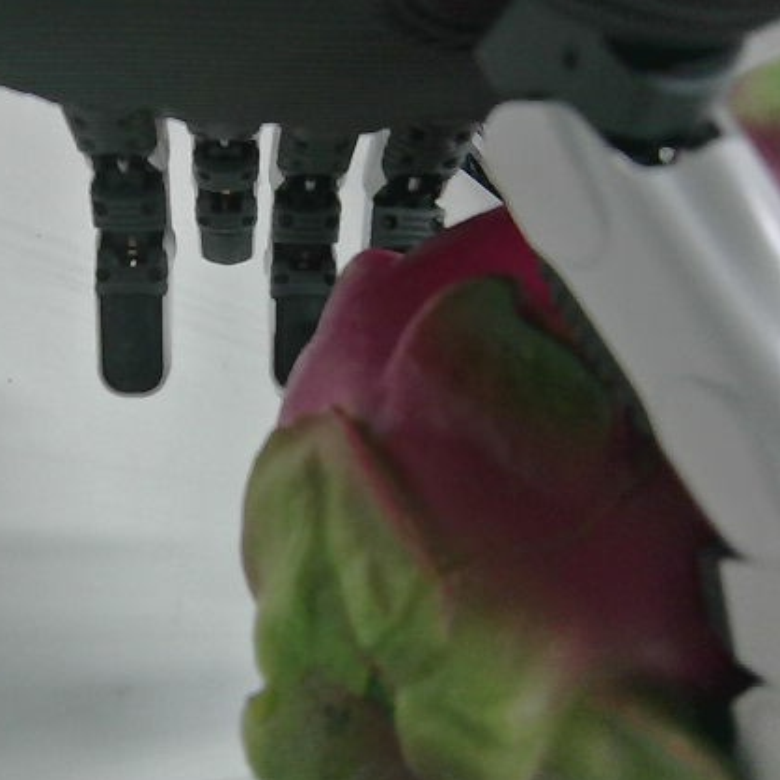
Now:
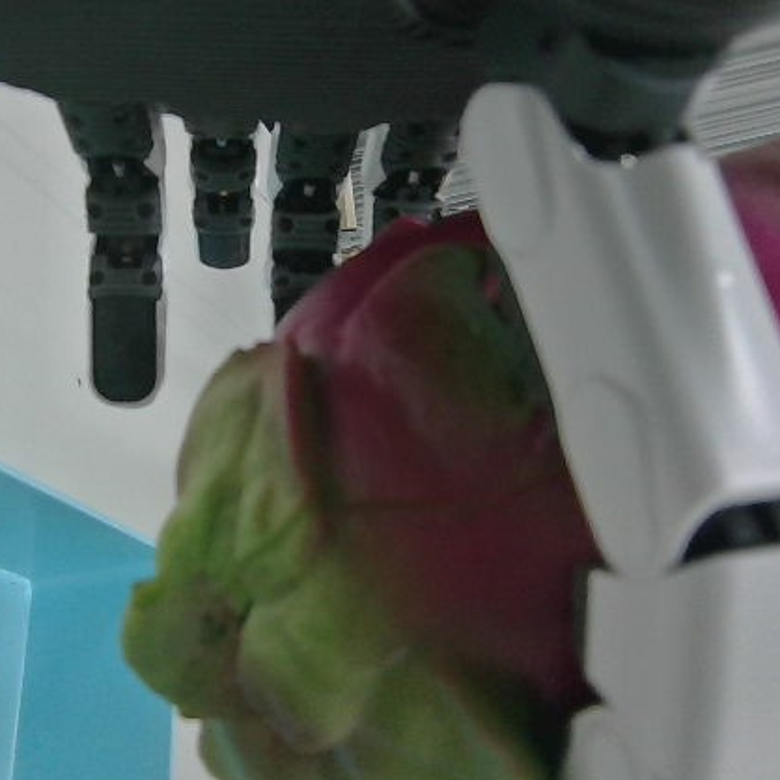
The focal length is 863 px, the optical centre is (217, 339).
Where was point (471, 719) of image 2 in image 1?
moved
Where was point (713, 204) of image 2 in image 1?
moved
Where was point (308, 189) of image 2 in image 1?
moved
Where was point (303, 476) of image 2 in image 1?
moved
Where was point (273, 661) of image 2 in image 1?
moved
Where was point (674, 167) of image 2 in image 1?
moved
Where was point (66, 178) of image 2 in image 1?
hidden
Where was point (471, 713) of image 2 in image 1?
moved
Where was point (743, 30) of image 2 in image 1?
on the gripper
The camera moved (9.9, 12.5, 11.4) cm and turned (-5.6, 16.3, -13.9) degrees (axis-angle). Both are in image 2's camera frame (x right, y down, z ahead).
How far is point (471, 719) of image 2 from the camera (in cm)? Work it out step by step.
In image 1: it moved, so can't triangulate
Estimated depth ≈ 9.1 cm
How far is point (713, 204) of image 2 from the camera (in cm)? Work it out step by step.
In image 1: it moved, so can't triangulate
Estimated depth ≈ 7.4 cm
